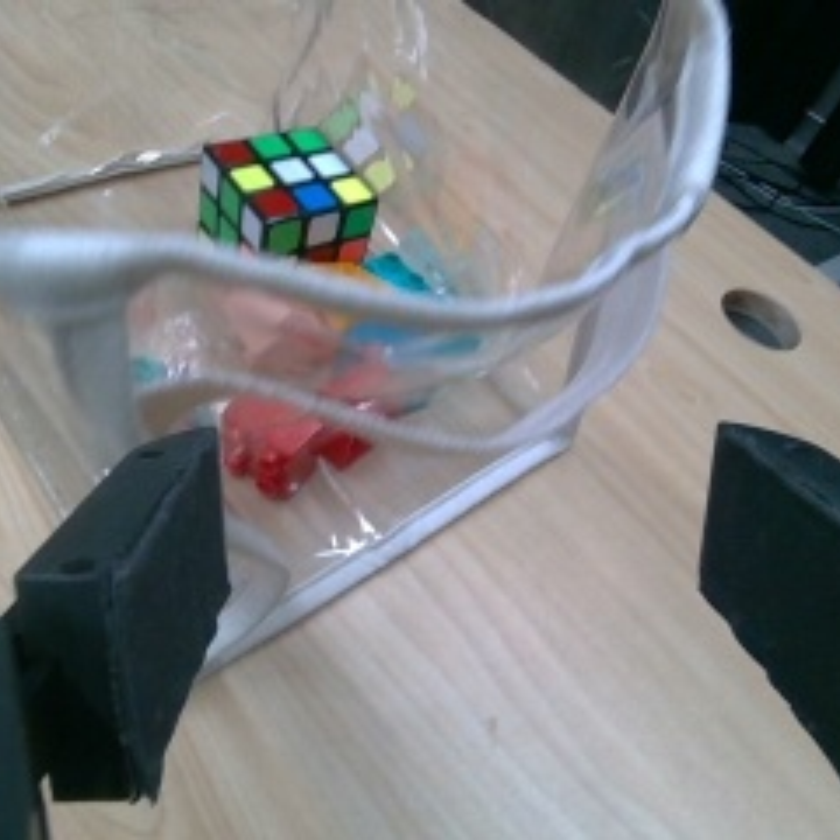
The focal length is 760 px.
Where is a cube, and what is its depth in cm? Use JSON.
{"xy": [285, 201], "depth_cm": 30.6}
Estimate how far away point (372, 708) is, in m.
0.249
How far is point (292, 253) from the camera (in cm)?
31.5
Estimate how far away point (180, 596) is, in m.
0.078
